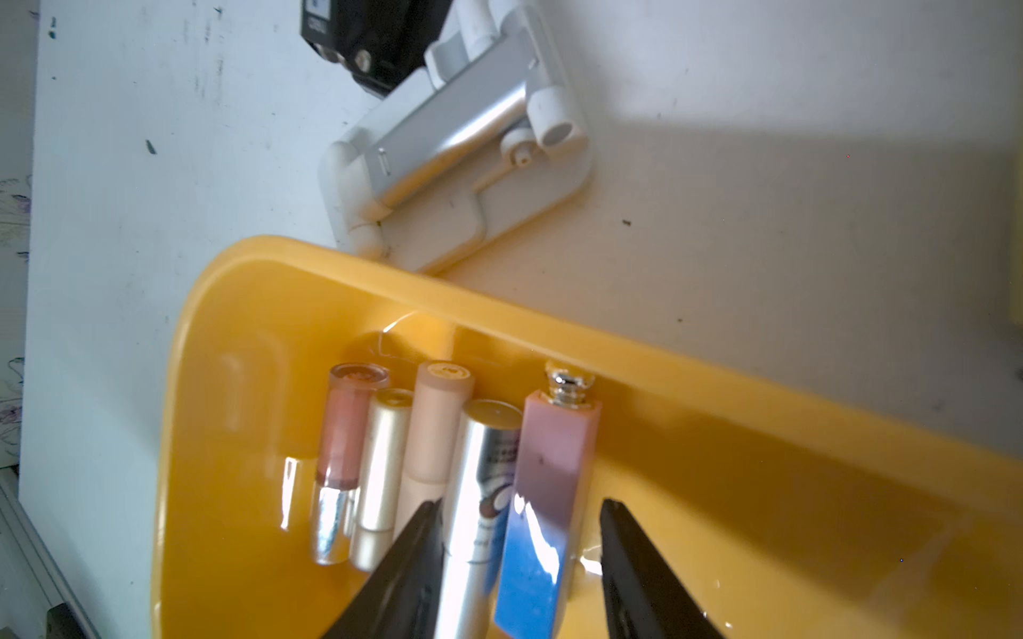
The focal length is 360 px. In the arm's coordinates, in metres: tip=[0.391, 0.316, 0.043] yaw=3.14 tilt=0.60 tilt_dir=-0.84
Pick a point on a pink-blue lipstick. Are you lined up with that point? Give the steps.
Pink-blue lipstick: at (553, 459)
Spot straight below the gripper: (530, 503)
Error right in the image: about 0.007 m
Error up in the image: about 0.013 m
Image right, in the arm's axes = (cos(yaw), sin(yaw)) = (cos(3.14), sin(3.14)) = (-1.000, 0.002)
Image up, in the arm's axes = (-sin(yaw), cos(yaw)) = (-0.002, -1.000)
Move = error right * image right + error up * image up = 0.007 * (-1.000, 0.002) + 0.013 * (-0.002, -1.000) = (-0.007, -0.013) m
New position = tip + move = (0.391, 0.316) + (-0.007, -0.013) = (0.384, 0.303) m
Length of the move = sqrt((-0.007)^2 + (-0.013)^2) = 0.015 m
Lined up (within 0.02 m)? 0.015 < 0.02, so yes
